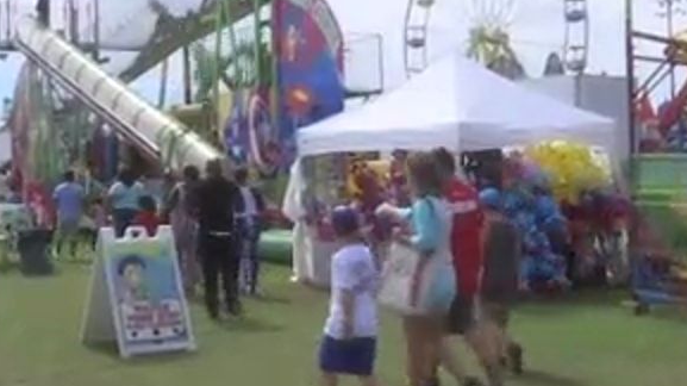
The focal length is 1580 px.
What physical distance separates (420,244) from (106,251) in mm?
4553

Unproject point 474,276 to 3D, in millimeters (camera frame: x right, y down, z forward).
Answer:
(839, 537, 10153)

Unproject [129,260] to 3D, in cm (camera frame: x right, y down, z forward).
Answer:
(-180, 56, 1325)

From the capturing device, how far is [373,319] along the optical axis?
29.4 feet

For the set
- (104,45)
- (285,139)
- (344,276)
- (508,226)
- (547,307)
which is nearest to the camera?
(344,276)

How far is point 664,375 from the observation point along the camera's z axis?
36.4 ft

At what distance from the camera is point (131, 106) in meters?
33.1

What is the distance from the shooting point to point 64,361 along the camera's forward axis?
12301 mm

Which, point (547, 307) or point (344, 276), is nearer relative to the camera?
point (344, 276)

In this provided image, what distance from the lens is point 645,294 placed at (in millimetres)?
15181

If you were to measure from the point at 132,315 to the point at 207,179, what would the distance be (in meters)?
3.13

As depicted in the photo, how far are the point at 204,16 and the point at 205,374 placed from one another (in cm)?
2426

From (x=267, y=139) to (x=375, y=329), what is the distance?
839 inches

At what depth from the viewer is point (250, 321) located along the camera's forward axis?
49.7ft

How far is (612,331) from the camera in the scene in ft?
45.2

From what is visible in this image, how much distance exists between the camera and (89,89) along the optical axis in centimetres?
3517

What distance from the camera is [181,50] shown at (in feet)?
127

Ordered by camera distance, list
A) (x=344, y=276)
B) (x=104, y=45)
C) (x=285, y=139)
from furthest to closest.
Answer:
(x=104, y=45)
(x=285, y=139)
(x=344, y=276)

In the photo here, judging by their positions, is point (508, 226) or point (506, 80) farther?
point (506, 80)

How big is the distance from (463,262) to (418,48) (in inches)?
936

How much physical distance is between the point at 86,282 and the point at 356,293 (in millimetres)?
11217

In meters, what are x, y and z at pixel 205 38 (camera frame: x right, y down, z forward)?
(-3.15, -3.52, 35.85)

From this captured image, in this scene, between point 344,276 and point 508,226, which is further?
point 508,226
